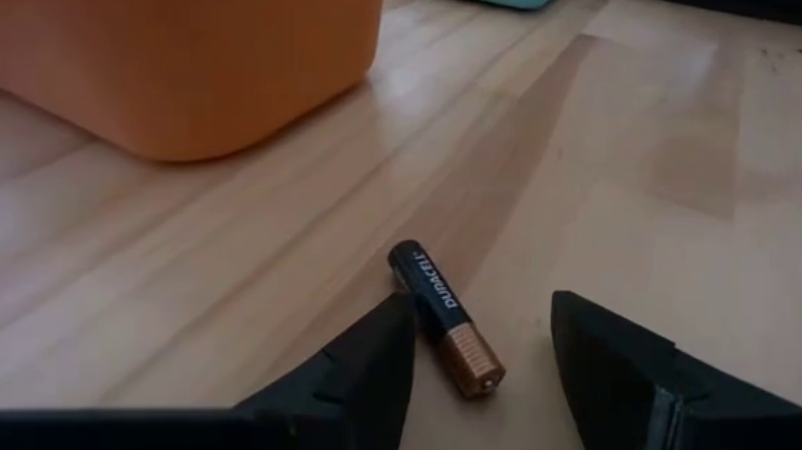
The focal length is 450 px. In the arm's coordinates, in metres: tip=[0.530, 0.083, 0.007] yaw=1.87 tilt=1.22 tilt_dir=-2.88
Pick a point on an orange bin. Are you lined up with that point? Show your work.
Orange bin: at (184, 53)
Going straight down, the gripper lands at: (474, 319)
Error right in the image ≈ -0.082 m
Error up in the image ≈ 0.053 m
Image right, in the arm's axes = (cos(yaw), sin(yaw)) = (cos(1.87), sin(1.87)) = (-0.295, 0.956)
Image up, in the arm's axes = (-sin(yaw), cos(yaw)) = (-0.956, -0.295)
Move = error right * image right + error up * image up = -0.082 * (-0.295, 0.956) + 0.053 * (-0.956, -0.295) = (-0.026, -0.094) m
Target = tip + move = (0.530, 0.083) + (-0.026, -0.094) = (0.504, -0.011) m
Length of the move = sqrt((-0.026)^2 + (-0.094)^2) = 0.098 m
Lined up (within 0.02 m)? 0.098 >= 0.02, so no
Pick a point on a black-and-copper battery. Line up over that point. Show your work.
Black-and-copper battery: at (446, 319)
Going straight down, the gripper lands at: (474, 319)
Error right in the image ≈ -0.009 m
Error up in the image ≈ -0.008 m
Image right, in the arm's axes = (cos(yaw), sin(yaw)) = (cos(1.87), sin(1.87)) = (-0.295, 0.956)
Image up, in the arm's axes = (-sin(yaw), cos(yaw)) = (-0.956, -0.295)
Move = error right * image right + error up * image up = -0.009 * (-0.295, 0.956) + (-0.008) * (-0.956, -0.295) = (0.010, -0.006) m
Target = tip + move = (0.530, 0.083) + (0.010, -0.006) = (0.540, 0.077) m
Length of the move = sqrt(0.010^2 + (-0.006)^2) = 0.012 m
Lined up before moving (within 0.02 m)? 0.012 < 0.02, so yes
